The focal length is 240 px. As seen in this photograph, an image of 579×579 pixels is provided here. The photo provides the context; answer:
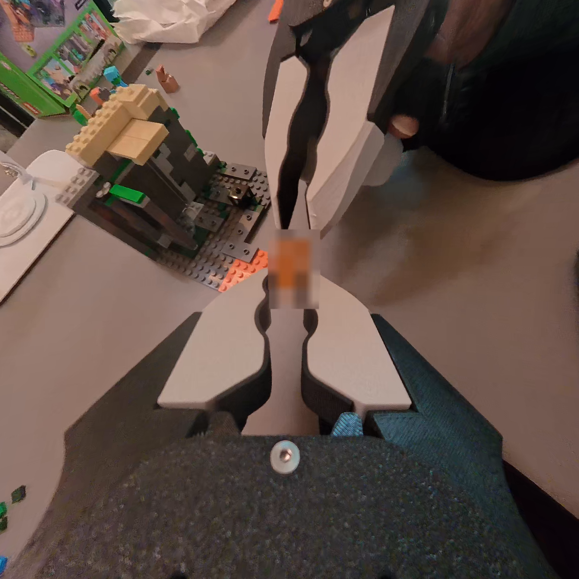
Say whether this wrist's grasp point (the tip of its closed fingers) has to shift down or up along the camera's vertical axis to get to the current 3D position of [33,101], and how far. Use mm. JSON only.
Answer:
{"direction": "up", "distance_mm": 295}

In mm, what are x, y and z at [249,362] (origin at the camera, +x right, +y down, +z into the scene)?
(-12, 22, 74)

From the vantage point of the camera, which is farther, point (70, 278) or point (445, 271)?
point (70, 278)

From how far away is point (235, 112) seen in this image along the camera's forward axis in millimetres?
298

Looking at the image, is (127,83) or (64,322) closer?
(64,322)

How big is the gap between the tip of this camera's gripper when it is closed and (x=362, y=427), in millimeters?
94

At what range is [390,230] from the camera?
194 millimetres

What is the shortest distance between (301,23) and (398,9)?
5.3 centimetres

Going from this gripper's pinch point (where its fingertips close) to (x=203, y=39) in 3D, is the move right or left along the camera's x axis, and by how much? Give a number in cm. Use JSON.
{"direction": "left", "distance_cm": 13.6}

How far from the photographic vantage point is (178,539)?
39 mm

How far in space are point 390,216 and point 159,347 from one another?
18.9 centimetres

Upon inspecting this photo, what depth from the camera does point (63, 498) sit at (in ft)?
0.15

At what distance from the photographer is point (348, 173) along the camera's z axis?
0.364 ft

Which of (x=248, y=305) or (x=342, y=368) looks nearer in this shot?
(x=342, y=368)

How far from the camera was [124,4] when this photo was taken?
0.43 metres

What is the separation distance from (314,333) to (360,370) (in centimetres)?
2.0

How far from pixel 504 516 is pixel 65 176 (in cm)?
48.8

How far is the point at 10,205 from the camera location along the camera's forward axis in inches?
12.53

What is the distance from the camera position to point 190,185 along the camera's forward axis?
242mm

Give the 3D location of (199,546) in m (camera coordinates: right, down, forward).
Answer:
(-0.014, 0.040, 0.038)

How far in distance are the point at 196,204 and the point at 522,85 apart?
290 millimetres

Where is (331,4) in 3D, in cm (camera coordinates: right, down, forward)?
(1.9, -12.7, 10.9)

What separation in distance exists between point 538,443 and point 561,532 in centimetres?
3.7

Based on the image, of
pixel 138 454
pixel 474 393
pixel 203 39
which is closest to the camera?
pixel 138 454

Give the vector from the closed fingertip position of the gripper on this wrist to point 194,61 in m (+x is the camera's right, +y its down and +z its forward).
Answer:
(-0.143, -0.337, 0.225)

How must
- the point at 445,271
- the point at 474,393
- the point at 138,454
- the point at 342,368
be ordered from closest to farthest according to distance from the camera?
the point at 138,454 → the point at 342,368 → the point at 474,393 → the point at 445,271

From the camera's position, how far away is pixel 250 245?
21.3 centimetres
